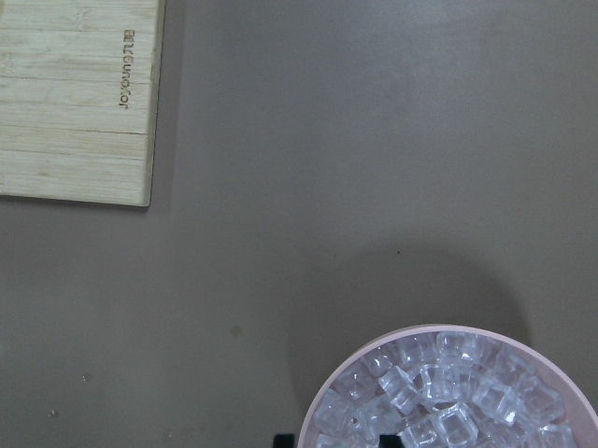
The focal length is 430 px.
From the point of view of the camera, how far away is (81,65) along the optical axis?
394 millimetres

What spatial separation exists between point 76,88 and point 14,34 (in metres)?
0.085

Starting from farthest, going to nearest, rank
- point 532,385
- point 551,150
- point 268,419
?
point 268,419 → point 551,150 → point 532,385

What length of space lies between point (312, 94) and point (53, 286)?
0.306 m

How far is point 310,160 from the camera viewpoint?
38.4 cm

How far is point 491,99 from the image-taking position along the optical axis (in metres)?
0.364

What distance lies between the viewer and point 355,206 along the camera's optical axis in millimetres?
380

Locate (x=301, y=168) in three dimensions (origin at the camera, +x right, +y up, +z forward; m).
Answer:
(0.001, 0.048, 0.385)

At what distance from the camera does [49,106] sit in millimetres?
398

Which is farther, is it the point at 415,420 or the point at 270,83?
the point at 270,83

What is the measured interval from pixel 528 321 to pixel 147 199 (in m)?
0.350

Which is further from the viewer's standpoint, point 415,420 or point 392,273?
point 392,273

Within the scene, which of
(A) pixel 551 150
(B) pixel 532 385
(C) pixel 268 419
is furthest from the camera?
(C) pixel 268 419

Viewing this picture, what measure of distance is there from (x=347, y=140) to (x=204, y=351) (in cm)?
23.2

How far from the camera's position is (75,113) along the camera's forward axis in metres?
0.395

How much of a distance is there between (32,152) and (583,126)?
0.485m

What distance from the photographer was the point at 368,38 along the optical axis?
376 mm

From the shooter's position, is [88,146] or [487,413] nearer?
[487,413]

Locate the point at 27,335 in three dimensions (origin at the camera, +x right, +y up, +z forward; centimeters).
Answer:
(-26.7, -11.1, 42.1)

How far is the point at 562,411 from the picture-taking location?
29.9 cm

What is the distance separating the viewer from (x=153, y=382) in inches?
15.97

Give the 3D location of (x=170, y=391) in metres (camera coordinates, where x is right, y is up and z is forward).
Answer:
(-0.121, -0.158, 0.404)

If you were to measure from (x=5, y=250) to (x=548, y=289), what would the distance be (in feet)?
1.644
